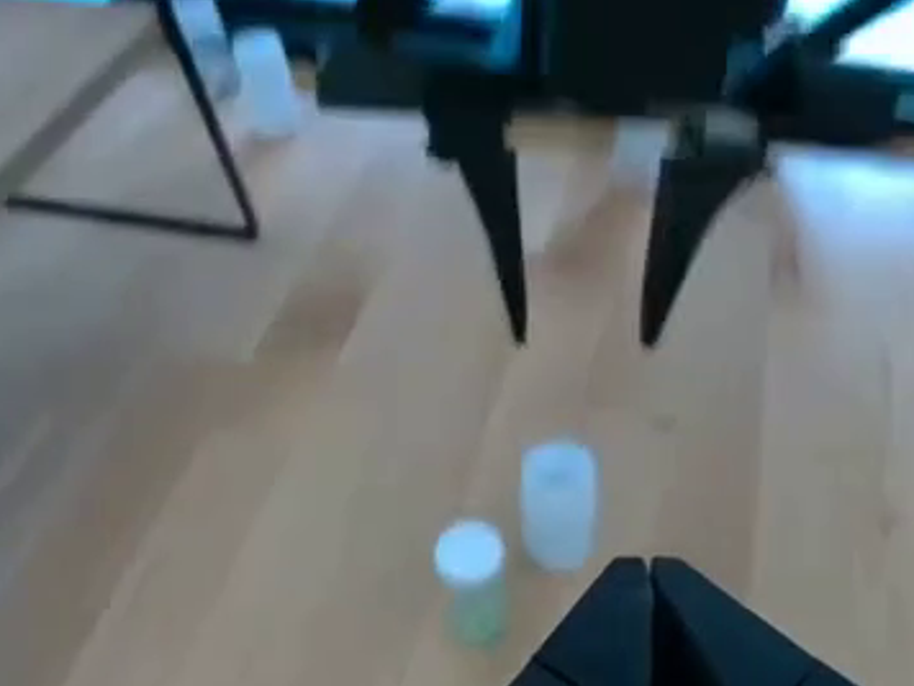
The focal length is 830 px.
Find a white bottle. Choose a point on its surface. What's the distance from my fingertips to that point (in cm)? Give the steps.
Where the fingertips would meet: at (646, 608), depth ~ 11.0 cm
White bottle: at (558, 463), depth ~ 35.1 cm
Ahead = object depth - fingertip depth = 35.1 - 11.0 = 24.1 cm
Right of the fingertips ~ -1.5 cm
Down from the fingertips ~ -1.9 cm
Total distance = sqrt(ahead**2 + right**2 + down**2) = sqrt(24.1**2 + (-1.5)**2 + (-1.9)**2) = 24.2 cm
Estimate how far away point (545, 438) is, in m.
0.44
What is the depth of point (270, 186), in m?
0.56
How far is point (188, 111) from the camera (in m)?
0.61
